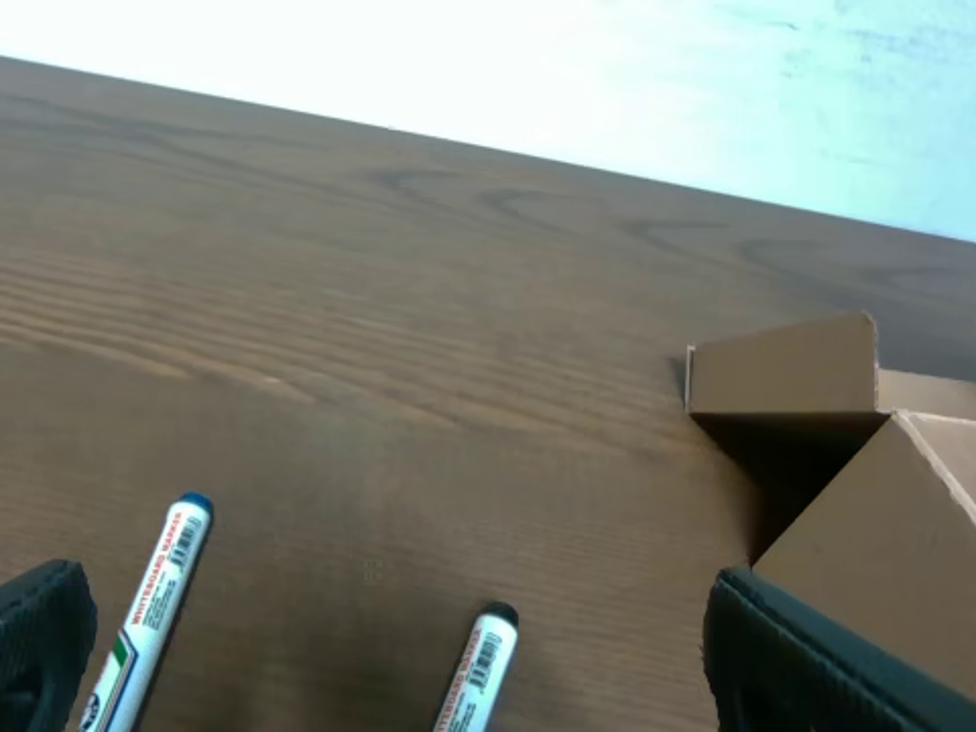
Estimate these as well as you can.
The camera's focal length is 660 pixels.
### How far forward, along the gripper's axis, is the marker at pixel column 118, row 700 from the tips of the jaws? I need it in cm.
6 cm.

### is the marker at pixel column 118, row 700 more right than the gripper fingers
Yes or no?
No.

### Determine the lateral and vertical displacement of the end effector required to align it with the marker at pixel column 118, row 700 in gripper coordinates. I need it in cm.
8 cm to the left and 11 cm down.

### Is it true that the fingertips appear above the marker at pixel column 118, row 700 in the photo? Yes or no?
Yes.

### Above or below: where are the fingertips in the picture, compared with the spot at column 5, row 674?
Above.

